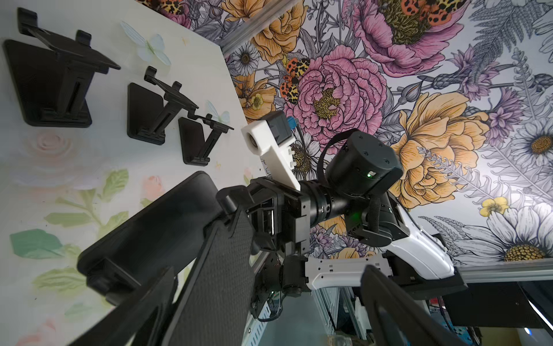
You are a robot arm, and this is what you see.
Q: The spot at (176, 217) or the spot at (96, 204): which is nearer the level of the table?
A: spot at (96, 204)
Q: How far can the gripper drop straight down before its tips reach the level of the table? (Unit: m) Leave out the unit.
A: 0.319
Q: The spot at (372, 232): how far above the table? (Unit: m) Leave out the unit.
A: 0.352
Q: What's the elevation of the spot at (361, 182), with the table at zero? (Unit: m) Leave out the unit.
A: 0.361
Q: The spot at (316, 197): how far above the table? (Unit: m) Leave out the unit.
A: 0.306
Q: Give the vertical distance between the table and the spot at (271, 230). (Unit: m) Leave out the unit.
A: 0.264
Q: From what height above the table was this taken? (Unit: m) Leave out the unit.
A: 0.376
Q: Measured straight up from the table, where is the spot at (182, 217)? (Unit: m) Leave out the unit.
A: 0.227
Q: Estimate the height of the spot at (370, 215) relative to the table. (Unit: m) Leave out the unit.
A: 0.356
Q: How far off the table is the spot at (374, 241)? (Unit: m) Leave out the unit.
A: 0.350
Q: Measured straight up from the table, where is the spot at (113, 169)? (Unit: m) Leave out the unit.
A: 0.000
